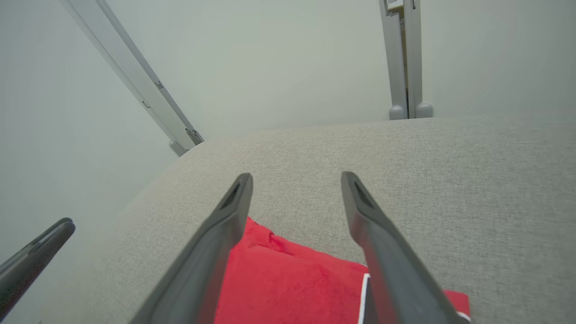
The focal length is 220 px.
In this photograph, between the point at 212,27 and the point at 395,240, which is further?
the point at 212,27

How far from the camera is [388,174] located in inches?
10.28

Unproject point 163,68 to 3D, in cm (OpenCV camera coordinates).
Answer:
(-53.9, -40.0, 94.7)

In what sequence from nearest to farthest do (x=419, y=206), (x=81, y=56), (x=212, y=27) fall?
(x=419, y=206) → (x=212, y=27) → (x=81, y=56)

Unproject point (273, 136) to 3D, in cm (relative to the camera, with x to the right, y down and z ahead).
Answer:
(-3.0, -5.1, 46.3)

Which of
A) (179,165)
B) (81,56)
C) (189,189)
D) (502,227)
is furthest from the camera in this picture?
(81,56)

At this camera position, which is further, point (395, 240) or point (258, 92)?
point (258, 92)

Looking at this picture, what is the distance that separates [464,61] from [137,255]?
0.741 metres

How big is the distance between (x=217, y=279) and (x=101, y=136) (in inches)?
47.56

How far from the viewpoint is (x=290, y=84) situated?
727mm

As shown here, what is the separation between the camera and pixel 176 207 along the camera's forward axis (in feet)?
1.257

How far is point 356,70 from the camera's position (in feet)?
1.983

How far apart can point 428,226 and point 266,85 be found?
687 mm

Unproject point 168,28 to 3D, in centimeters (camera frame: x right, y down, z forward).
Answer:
(-43.4, -48.1, 78.7)

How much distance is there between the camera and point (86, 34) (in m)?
0.819

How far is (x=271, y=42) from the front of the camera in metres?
0.657

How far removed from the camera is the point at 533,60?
423mm

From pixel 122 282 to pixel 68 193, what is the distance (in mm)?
833

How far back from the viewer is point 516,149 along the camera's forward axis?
0.746ft

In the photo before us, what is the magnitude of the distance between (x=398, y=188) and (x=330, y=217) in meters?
0.080

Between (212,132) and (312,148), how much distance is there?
2.814 ft

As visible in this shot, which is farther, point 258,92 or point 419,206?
point 258,92

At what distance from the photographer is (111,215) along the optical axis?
38.30 inches
